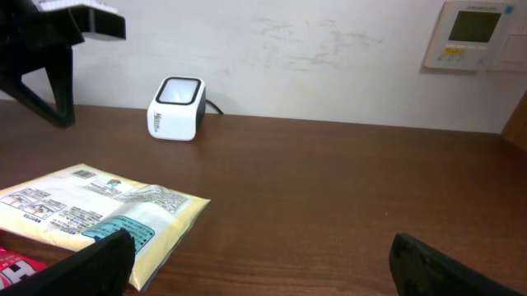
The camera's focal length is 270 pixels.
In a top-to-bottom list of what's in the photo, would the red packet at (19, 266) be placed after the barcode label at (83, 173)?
yes
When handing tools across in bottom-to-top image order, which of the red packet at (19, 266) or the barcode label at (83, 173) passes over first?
the red packet
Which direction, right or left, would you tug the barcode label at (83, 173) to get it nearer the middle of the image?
right
